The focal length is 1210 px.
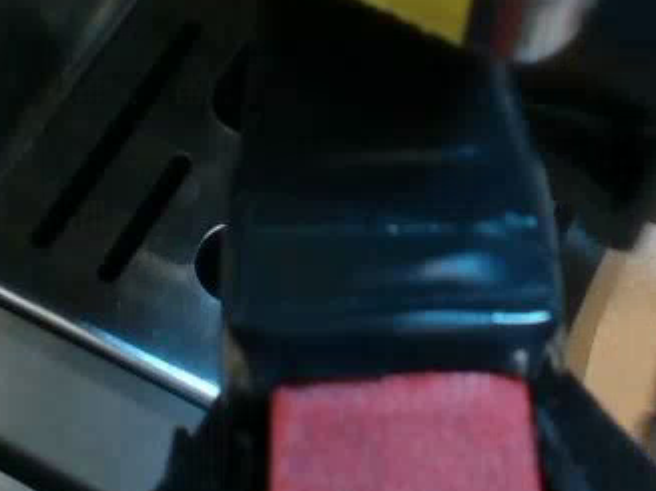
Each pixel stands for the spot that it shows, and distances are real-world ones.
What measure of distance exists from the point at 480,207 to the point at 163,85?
0.20 m

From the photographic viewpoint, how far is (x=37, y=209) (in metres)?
0.26

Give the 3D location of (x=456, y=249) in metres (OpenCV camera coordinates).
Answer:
(0.009, 0.000, 0.090)

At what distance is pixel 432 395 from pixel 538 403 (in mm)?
19

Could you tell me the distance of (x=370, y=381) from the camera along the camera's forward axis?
0.294ft

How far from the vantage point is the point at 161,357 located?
248mm

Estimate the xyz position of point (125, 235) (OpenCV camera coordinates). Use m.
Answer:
(-0.043, -0.002, 0.261)

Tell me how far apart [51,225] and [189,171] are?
0.03 meters

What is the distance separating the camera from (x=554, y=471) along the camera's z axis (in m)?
0.10

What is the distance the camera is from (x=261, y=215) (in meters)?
0.09

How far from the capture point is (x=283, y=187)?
0.303 ft

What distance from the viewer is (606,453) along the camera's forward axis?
3.83 inches

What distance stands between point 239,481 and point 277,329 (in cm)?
1.9

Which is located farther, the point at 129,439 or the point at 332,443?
the point at 129,439

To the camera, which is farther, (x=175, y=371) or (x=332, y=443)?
(x=175, y=371)

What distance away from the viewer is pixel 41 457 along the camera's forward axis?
242 mm

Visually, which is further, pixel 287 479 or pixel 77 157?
pixel 77 157

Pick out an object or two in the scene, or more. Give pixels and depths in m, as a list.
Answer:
- slotted drip tray [121,179]: 0.267 m
